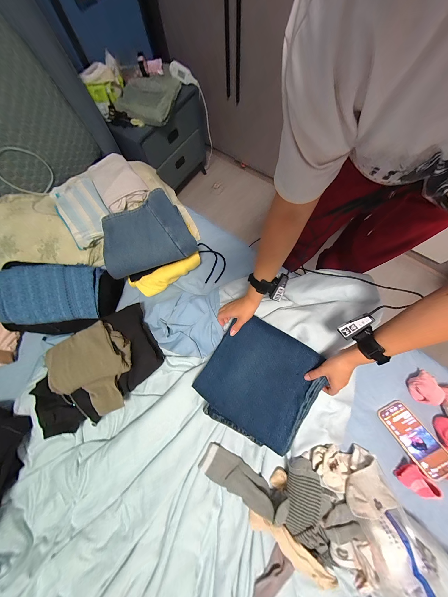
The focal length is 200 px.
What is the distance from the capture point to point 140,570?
46.9 cm

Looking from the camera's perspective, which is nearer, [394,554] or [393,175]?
[393,175]

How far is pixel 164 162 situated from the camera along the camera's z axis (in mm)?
1090

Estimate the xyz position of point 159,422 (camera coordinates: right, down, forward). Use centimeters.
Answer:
(-18.0, 34.7, 54.9)

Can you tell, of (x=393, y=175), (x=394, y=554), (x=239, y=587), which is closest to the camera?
(x=393, y=175)

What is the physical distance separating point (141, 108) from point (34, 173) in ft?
1.71

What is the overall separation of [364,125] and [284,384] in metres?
0.49

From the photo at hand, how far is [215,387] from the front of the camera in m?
0.51

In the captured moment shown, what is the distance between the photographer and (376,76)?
0.15 meters

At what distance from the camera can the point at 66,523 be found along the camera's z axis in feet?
1.65

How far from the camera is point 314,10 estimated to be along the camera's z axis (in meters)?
0.14

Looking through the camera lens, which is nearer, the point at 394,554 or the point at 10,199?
the point at 394,554

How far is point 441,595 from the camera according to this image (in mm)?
354

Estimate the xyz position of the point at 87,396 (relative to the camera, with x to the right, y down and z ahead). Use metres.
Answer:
(-0.364, 0.262, 0.526)

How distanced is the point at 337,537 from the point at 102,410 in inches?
23.75

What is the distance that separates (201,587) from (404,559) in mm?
440

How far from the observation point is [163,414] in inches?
21.65

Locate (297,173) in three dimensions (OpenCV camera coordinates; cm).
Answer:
(10.0, -16.9, 26.7)

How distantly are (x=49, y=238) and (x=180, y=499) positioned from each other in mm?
891

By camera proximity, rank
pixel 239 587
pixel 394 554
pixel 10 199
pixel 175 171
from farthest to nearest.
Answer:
pixel 175 171, pixel 10 199, pixel 239 587, pixel 394 554

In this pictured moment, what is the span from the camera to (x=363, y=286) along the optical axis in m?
0.57

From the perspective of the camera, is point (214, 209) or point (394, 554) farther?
point (214, 209)

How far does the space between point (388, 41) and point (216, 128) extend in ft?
4.84
